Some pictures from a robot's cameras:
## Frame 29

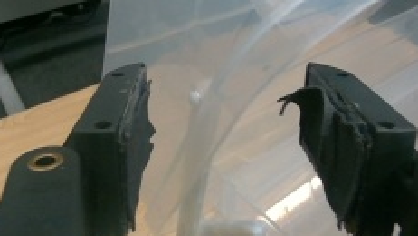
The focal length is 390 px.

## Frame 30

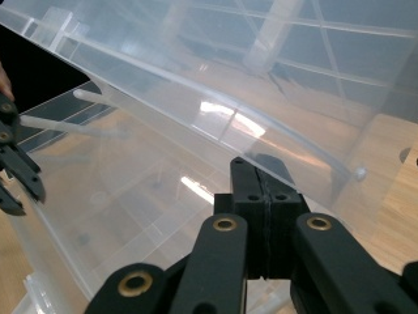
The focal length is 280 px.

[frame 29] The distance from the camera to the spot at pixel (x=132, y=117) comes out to 0.09 m.
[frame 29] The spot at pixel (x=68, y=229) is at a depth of 0.06 m.
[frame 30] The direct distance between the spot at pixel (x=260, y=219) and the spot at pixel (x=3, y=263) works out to 0.43 m.
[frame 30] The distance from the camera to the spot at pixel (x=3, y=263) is 0.38 m.
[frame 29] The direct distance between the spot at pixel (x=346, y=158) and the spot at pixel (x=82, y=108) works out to 0.46 m.
